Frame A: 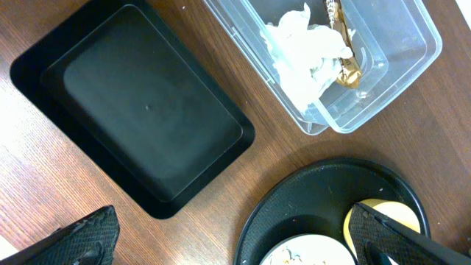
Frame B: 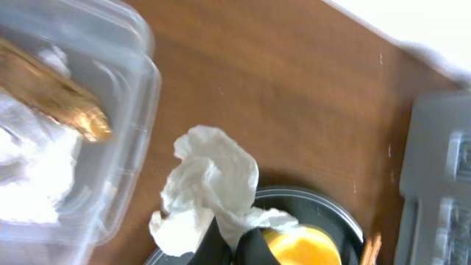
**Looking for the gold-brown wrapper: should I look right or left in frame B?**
left

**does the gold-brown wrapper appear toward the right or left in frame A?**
right

